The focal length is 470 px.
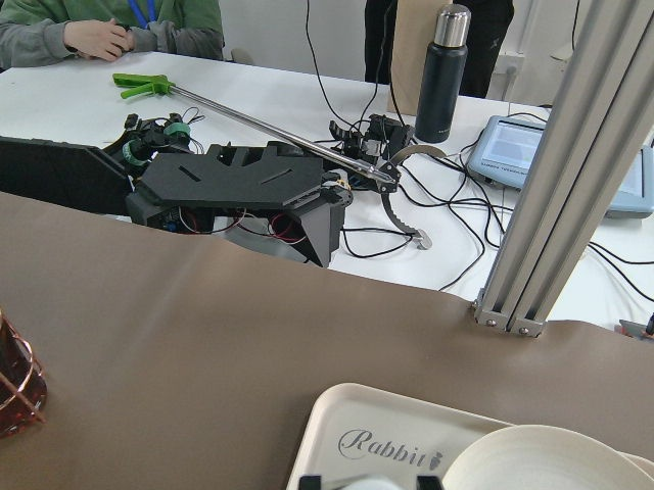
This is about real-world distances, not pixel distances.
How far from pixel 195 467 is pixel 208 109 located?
0.793 m

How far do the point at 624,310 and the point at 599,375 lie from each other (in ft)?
0.771

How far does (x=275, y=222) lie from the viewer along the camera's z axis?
0.668 m

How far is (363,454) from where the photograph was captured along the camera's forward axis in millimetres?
399

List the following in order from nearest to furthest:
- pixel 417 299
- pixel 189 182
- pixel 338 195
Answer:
pixel 417 299
pixel 189 182
pixel 338 195

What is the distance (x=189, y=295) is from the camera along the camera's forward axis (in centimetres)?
52.2

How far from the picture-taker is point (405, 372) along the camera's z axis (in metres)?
0.457

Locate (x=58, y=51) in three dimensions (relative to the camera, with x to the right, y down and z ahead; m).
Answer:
(-0.664, -0.473, 1.159)

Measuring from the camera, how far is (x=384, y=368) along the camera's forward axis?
1.508ft

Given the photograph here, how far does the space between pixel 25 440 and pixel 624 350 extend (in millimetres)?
569

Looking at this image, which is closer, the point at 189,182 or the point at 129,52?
the point at 189,182

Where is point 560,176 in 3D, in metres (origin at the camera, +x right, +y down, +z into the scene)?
(0.177, -0.052, 0.361)

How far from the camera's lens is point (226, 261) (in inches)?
21.93

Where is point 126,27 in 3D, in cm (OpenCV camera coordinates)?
(-51.5, -55.2, 120.2)

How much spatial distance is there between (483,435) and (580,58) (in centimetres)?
30.7

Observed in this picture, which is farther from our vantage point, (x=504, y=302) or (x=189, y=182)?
(x=189, y=182)

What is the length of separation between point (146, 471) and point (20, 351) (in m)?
0.146

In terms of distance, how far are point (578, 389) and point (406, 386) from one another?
0.533ft

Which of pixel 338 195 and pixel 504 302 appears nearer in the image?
pixel 504 302

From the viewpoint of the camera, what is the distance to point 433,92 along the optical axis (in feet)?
2.853

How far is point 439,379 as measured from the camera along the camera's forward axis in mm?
451

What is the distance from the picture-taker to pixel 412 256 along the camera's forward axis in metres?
0.712

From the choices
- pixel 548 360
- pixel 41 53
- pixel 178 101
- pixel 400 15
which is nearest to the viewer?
pixel 548 360
